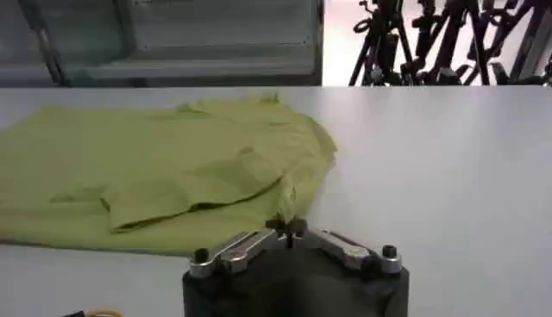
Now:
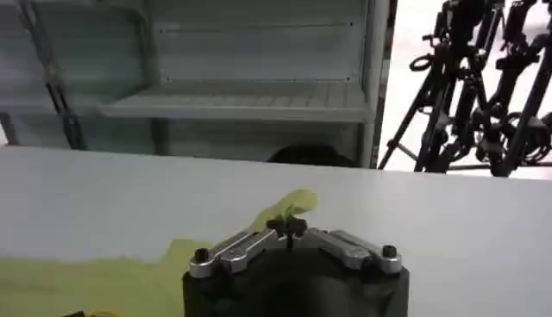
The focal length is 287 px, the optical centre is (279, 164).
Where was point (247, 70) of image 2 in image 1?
[217, 37]
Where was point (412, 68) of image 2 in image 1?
[356, 30]
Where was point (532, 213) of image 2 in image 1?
[373, 99]
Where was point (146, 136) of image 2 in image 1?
hidden
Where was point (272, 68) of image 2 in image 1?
[238, 35]
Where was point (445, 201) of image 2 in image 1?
[329, 97]
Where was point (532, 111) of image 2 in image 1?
[445, 63]
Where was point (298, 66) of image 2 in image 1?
[261, 32]
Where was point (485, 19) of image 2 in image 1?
out of view
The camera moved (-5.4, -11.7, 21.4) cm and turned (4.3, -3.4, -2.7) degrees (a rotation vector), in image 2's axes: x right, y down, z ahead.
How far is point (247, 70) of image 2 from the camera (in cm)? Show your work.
Same point in image 1: (217, 37)
Lens distortion: small
With the camera's turn undone = (217, 37) rotated by (-4.3, 3.4, 2.7) degrees = (241, 61)
Shift in y = 61 − 70 = -9 px, too small to triangulate
Depth ≈ 118.7 cm
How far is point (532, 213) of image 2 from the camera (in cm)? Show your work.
Same point in image 1: (373, 99)
Lens distortion: small
With the camera's turn undone = (373, 99) rotated by (-4.3, 3.4, 2.7) degrees = (393, 125)
Shift in x = 393 − 532 = -139 px
Pixels from centre = 393 − 279 = 114 px
Depth = (focal length × move right − pixels from centre × move ahead) ÷ shift = (287 × (-5.4) − 114 × 21.4) ÷ (-139) = (-1549.8 − 2439.6) ÷ (-139) = -3989.4 ÷ (-139) = 28.7 cm
